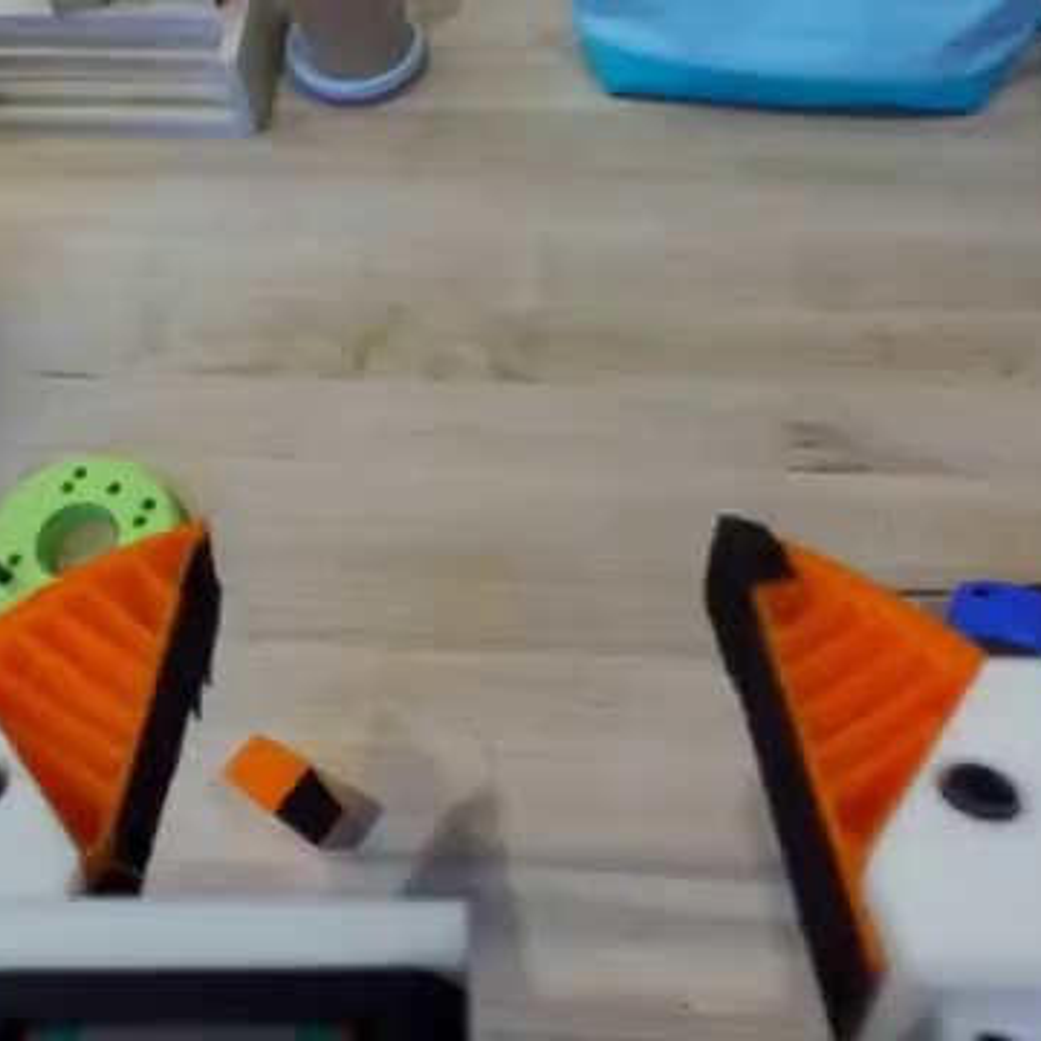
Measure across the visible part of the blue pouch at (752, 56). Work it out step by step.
Real size ~ 22.2 cm
Opposite edges: (588, 56), (1019, 56)
Apparent size = 1019 - 588 = 431 px
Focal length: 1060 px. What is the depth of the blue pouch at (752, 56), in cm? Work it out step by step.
Distance from the camera = focal length * real size / apparent size = 1060 * 22.2 / 431 = 54.6 cm
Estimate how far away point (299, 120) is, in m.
0.600
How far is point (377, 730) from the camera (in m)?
0.440
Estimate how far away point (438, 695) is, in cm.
44.5
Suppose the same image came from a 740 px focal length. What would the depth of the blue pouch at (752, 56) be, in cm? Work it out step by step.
Distance from the camera = focal length * real size / apparent size = 740 * 22.2 / 431 = 38.1 cm
